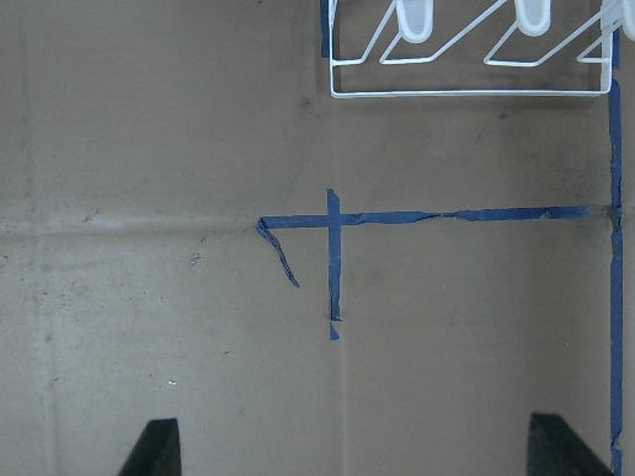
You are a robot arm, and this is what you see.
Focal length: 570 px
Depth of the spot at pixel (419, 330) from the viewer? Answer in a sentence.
The camera is separated from the spot at pixel (419, 330) by 0.494 metres.
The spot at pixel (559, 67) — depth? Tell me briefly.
The depth at the spot at pixel (559, 67) is 0.479 metres.
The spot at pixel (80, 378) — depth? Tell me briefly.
The depth at the spot at pixel (80, 378) is 0.491 metres.
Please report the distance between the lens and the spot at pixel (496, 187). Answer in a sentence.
From where the picture was taken, the spot at pixel (496, 187) is about 0.486 metres away.
